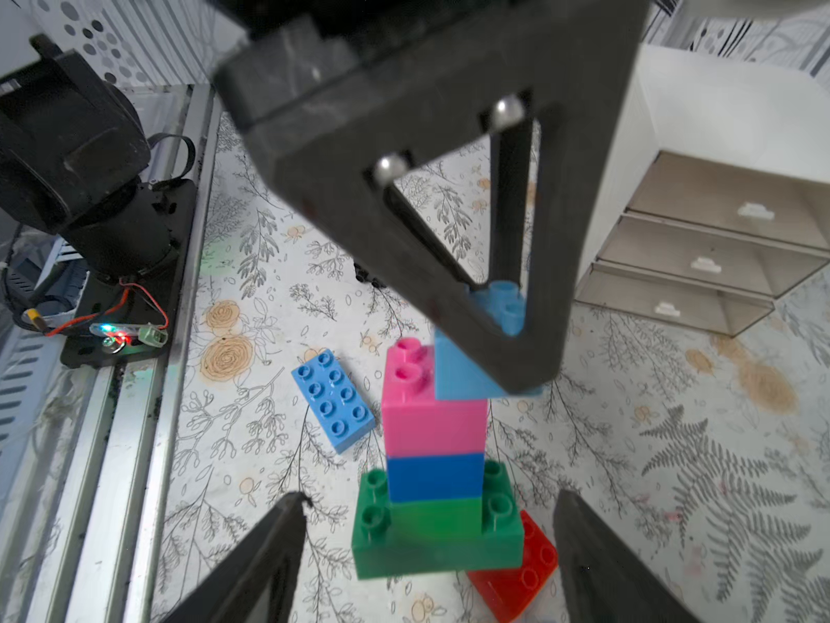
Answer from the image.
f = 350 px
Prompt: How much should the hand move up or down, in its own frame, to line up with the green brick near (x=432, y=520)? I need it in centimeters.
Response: Down: 2.8 cm.

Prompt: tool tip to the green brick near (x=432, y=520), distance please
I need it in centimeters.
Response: Approximately 3.3 cm.

